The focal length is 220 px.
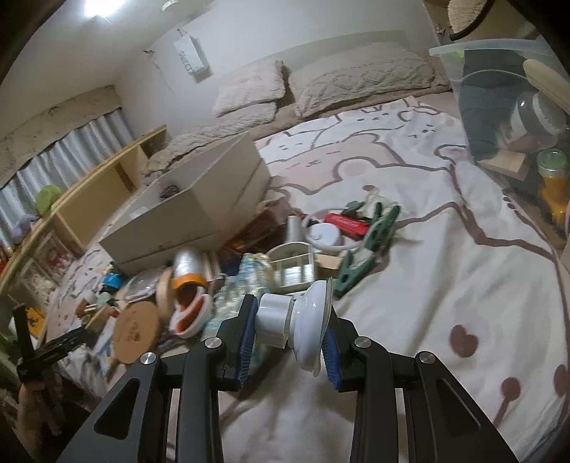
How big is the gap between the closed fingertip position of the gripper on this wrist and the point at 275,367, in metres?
0.068

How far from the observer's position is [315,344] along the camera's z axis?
87mm

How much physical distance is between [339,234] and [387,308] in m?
0.104

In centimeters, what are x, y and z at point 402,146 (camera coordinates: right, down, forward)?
(23.0, -19.6, 36.3)

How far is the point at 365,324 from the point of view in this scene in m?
0.155

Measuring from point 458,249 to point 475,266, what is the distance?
25mm

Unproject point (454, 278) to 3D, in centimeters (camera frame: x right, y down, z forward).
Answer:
(13.9, 2.8, 14.2)

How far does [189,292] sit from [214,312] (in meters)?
0.049

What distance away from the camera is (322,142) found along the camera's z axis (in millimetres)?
548

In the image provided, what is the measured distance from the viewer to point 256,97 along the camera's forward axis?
0.909m

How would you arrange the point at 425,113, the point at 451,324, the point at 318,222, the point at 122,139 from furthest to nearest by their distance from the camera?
the point at 122,139, the point at 425,113, the point at 318,222, the point at 451,324

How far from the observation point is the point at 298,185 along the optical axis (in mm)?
406

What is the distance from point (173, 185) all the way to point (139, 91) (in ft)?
4.471

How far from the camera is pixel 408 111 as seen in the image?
513mm

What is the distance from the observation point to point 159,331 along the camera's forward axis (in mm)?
217

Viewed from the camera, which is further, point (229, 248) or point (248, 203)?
point (248, 203)

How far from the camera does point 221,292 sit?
0.718ft

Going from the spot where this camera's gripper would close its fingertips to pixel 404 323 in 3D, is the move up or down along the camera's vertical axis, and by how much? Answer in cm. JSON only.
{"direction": "down", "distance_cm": 2.2}

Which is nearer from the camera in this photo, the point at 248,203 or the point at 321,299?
the point at 321,299

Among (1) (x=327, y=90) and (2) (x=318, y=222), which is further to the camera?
(1) (x=327, y=90)

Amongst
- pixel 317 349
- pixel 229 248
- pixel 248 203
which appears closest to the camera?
pixel 317 349

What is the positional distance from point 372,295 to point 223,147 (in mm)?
436

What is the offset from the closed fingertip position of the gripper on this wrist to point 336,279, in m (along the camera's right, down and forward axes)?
(0.046, -0.004, 0.076)

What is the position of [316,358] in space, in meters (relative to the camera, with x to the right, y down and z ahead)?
(0.013, 0.051, 0.089)

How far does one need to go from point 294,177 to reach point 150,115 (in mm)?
1535

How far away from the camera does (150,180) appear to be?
1068mm

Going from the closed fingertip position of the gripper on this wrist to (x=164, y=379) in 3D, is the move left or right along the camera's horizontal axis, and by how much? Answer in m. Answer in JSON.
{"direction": "left", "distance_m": 0.045}
